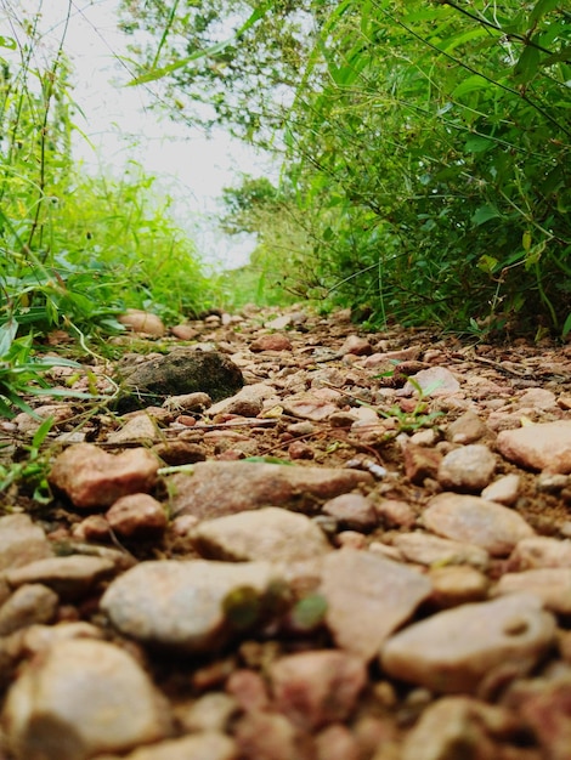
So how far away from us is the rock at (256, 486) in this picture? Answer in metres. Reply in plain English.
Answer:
From the viewpoint of this photo, the rock at (256, 486) is 0.741 metres away.
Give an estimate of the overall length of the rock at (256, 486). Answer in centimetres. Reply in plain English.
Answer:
Based on the photo, the length of the rock at (256, 486) is estimated at 15.0 centimetres.
